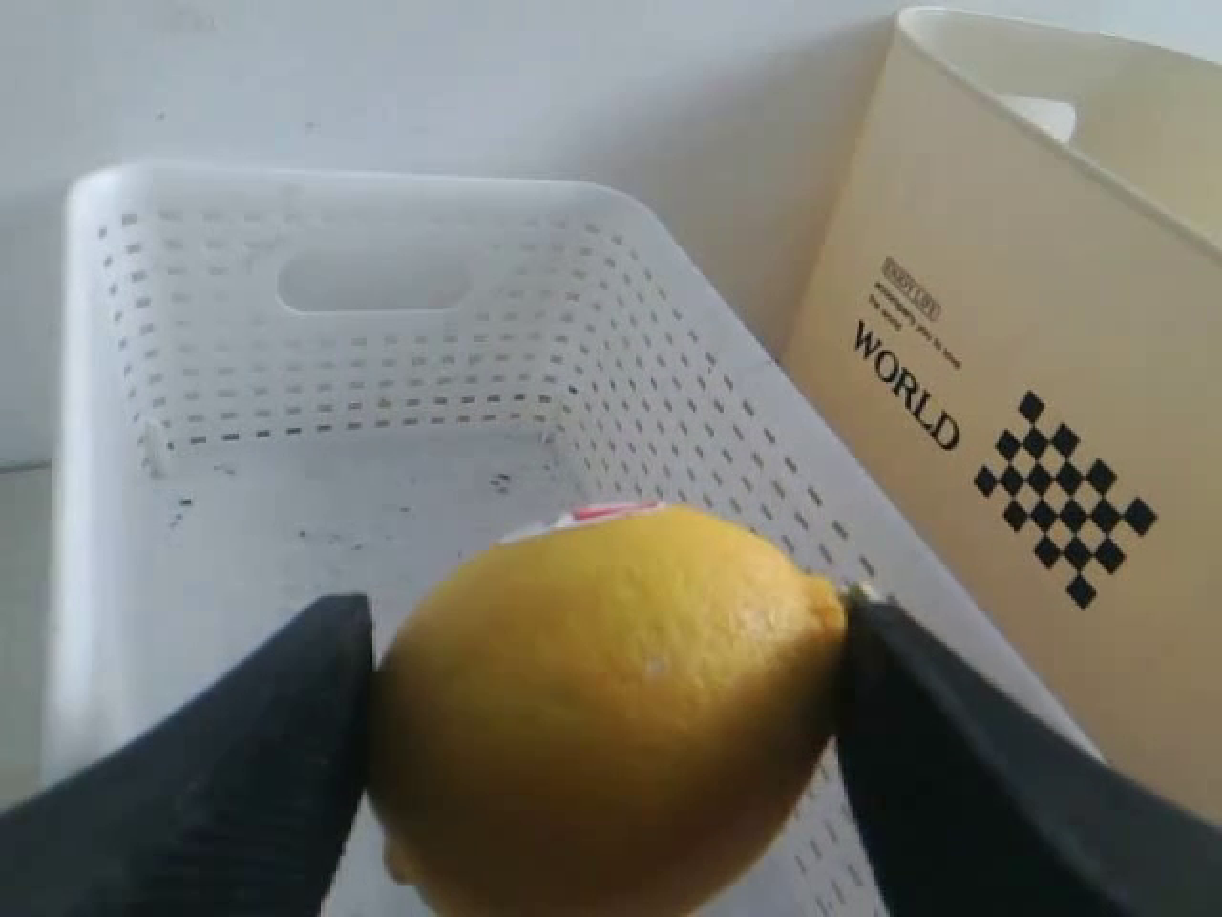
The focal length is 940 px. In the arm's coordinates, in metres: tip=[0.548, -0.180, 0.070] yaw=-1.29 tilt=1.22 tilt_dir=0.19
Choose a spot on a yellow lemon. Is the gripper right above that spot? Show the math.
Yellow lemon: pixel (606, 705)
Spot straight below the gripper: (621, 666)
Gap right in the image: about -0.006 m
Gap up in the image: about -0.018 m
Image right, in the arm's axes = (cos(yaw), sin(yaw)) = (cos(-1.29), sin(-1.29)) = (0.277, -0.961)
Image up, in the arm's axes = (-sin(yaw), cos(yaw)) = (0.961, 0.277)
Move = gap right * image right + gap up * image up = -0.006 * (0.277, -0.961) + (-0.018) * (0.961, 0.277) = (-0.019, 0.001) m
New position = tip + move = (0.548, -0.180) + (-0.019, 0.001) = (0.529, -0.179) m
Distance to move = sqrt((-0.019)^2 + 0.001^2) = 0.019 m
Lined up (within 0.02 m)? 0.019 < 0.02, so yes
